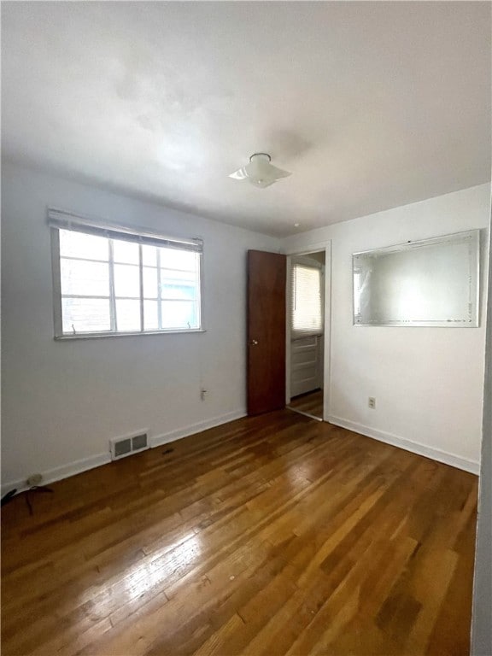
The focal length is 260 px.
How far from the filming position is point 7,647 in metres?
1.04

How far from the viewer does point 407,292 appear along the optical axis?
250cm

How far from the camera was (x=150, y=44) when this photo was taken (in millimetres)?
1002

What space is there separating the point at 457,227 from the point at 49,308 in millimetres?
3437

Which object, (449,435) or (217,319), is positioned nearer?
(449,435)

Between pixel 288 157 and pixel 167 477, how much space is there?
2.59m

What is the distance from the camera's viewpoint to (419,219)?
2416 millimetres

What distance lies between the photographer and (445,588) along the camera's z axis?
1.25 meters

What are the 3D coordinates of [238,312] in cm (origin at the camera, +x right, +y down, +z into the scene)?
(-9, -20, 329)

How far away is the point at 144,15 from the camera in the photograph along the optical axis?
35.8 inches

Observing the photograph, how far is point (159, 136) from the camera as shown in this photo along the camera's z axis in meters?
1.52

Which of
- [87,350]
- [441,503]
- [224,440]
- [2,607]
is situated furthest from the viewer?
[224,440]

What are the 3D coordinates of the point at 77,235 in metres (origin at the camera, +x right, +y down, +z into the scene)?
(-1.40, -0.77, 2.13)

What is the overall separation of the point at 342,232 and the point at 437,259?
1.03 meters

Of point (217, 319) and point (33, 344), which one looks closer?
point (33, 344)

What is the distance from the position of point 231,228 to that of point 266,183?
153cm

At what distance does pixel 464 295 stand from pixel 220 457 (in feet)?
8.48

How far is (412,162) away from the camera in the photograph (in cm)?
178

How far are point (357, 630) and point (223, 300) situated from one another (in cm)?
270

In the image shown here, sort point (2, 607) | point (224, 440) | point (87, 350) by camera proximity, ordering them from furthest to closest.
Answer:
1. point (224, 440)
2. point (87, 350)
3. point (2, 607)

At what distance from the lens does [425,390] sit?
2.43 m

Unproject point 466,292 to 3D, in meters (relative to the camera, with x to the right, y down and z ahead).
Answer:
(1.87, -0.30, 2.18)

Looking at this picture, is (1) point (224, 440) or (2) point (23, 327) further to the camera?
(1) point (224, 440)
